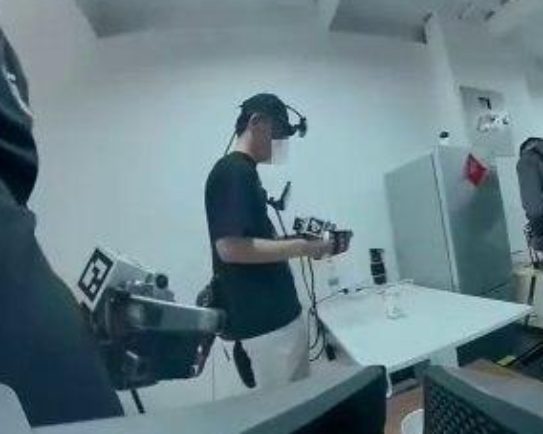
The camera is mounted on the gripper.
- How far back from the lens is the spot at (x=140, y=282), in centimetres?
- That's 35.8 centimetres.
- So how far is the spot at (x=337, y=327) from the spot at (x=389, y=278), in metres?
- 0.851 metres or so.
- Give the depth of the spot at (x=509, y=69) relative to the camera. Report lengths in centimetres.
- 176.3 centimetres.
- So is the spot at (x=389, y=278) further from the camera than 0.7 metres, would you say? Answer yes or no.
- Yes.
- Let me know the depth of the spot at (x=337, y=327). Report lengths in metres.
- Close to 1.045 metres.
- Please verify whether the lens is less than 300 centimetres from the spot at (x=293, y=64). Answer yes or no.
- Yes.
